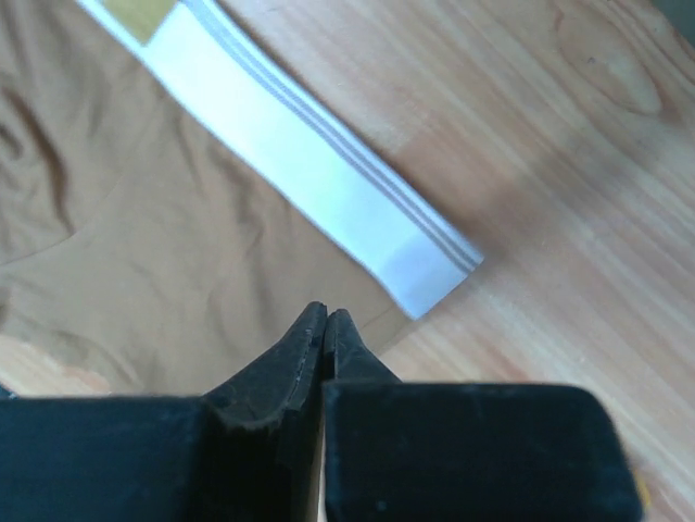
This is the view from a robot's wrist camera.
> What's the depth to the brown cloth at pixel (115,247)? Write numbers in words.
two hundred twenty-four millimetres
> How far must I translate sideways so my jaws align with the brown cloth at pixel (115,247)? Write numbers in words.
one hundred six millimetres to the left
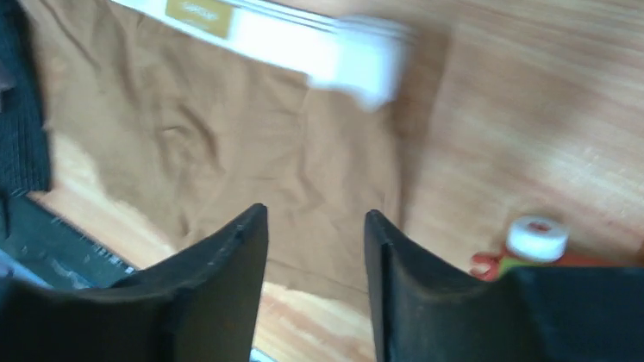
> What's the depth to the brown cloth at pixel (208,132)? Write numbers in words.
two hundred eighty-seven millimetres
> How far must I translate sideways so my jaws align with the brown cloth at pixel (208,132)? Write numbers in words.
eighty-nine millimetres to the left
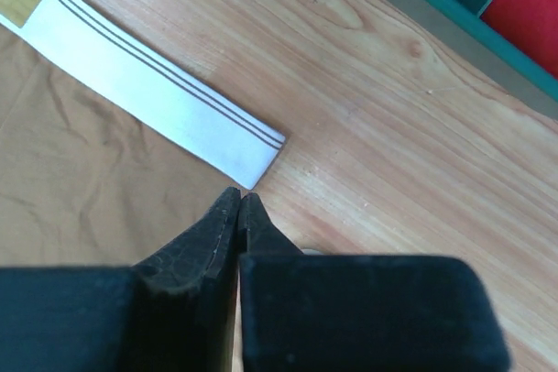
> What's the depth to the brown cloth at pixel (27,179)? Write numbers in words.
two hundred twenty-nine millimetres
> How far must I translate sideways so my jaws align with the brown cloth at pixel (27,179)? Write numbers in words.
one hundred twenty-nine millimetres to the left
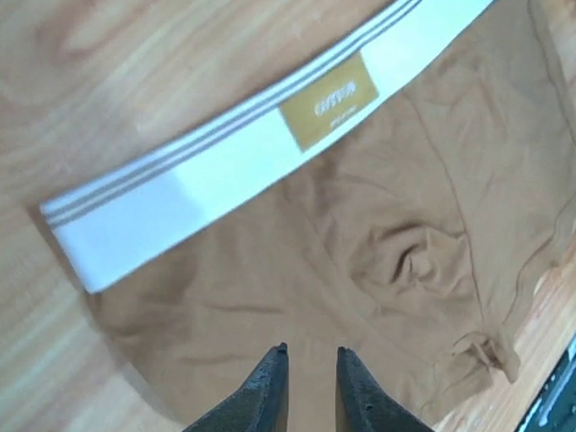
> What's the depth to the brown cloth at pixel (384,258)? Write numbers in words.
two hundred eighty-eight millimetres
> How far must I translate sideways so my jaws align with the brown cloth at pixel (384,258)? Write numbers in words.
thirty-eight millimetres to the right
